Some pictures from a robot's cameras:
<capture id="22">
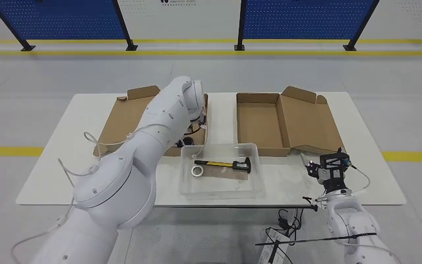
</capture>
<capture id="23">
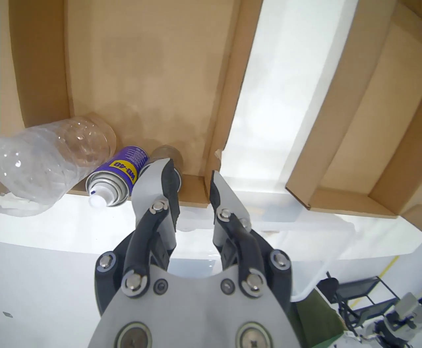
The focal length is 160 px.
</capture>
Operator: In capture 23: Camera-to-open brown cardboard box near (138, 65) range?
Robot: About 7.5 in.
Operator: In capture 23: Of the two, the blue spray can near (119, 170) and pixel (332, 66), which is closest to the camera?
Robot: The blue spray can near (119, 170).
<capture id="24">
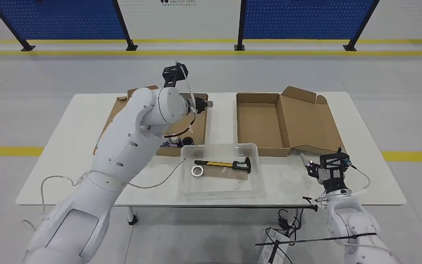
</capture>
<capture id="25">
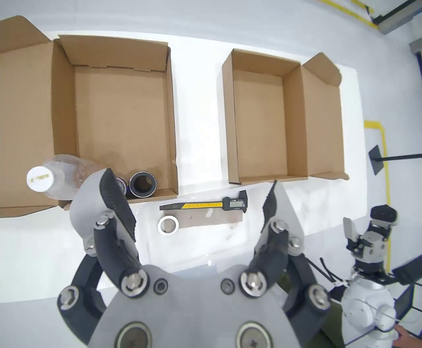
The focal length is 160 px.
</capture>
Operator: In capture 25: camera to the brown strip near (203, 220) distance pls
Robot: Close to 16.3 in.
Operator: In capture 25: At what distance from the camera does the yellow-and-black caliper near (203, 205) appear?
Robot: Looks like 15.9 in.
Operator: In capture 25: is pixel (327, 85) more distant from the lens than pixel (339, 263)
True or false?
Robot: false
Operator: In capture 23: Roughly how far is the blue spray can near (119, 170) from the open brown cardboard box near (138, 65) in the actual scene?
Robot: Around 5.3 in, point to point.
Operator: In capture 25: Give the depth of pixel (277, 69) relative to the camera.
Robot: The depth is 17.2 in.
